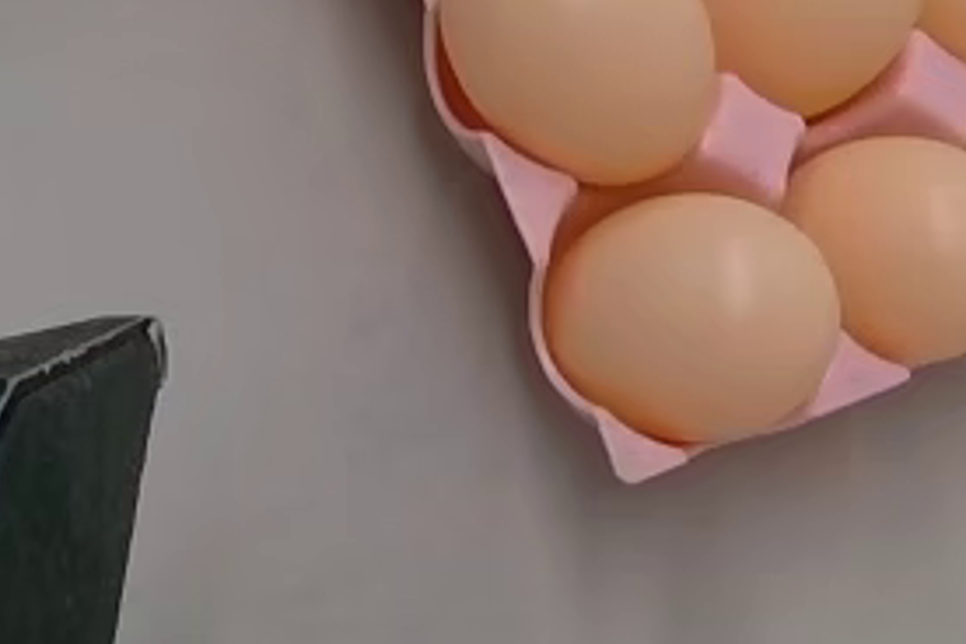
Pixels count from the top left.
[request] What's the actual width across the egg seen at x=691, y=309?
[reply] 1.7 inches
